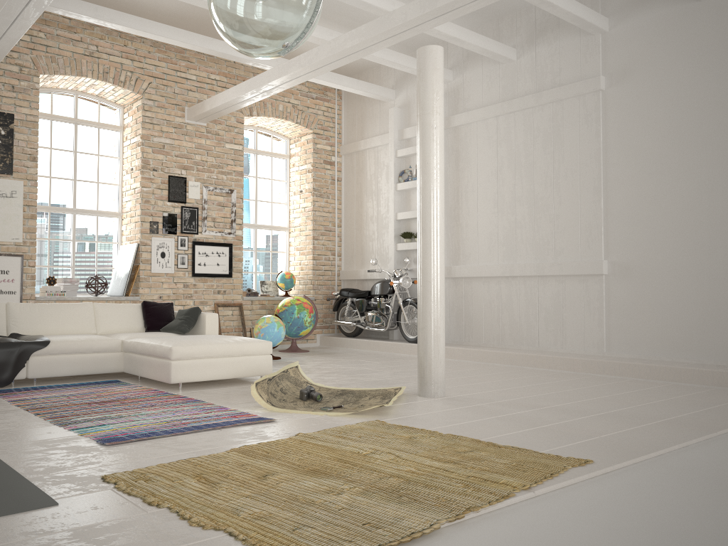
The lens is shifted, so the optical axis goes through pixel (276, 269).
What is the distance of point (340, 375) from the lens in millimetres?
7028

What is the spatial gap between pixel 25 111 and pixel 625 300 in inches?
303

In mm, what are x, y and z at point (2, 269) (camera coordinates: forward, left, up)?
(7880, 3409, 8)

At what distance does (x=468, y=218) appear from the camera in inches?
362

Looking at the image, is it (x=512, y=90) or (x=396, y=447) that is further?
(x=512, y=90)

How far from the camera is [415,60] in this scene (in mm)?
9014

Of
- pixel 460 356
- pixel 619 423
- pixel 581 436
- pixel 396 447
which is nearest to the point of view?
pixel 396 447

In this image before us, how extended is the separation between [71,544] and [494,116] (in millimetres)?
8243

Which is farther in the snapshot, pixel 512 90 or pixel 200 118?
pixel 200 118

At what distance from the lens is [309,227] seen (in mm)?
10992

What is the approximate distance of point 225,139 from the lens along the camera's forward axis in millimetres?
9918

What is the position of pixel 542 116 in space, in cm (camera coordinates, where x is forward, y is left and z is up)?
(833, -349, 202)

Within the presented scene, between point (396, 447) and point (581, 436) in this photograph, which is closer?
point (396, 447)

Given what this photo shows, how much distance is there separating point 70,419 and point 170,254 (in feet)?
16.4

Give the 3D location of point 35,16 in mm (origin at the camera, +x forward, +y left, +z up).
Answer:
(5973, 2269, 2385)

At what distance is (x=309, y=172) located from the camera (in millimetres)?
11036

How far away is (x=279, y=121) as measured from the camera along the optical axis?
35.1ft

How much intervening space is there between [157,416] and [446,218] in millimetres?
6279

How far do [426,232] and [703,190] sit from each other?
11.6 ft

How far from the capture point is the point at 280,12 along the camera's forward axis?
2.55m

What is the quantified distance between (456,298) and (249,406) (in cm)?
522

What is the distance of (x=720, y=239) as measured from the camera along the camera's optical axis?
6688 mm

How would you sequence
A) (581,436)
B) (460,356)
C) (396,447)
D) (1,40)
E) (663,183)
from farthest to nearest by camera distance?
1. (460,356)
2. (663,183)
3. (1,40)
4. (581,436)
5. (396,447)
